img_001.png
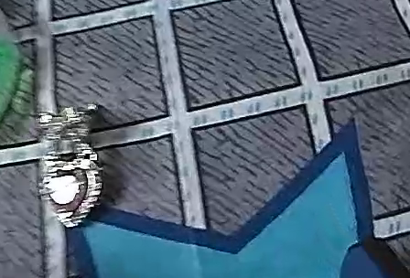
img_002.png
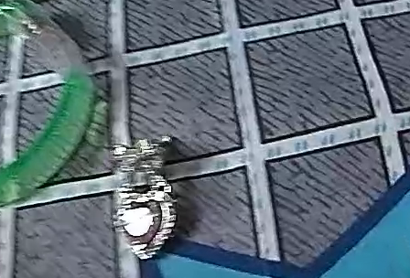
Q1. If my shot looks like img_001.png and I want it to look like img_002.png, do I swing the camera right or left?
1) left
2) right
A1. 1)

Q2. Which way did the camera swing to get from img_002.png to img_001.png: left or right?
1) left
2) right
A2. 2)

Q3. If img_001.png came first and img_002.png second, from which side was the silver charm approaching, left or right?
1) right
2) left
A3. 2)

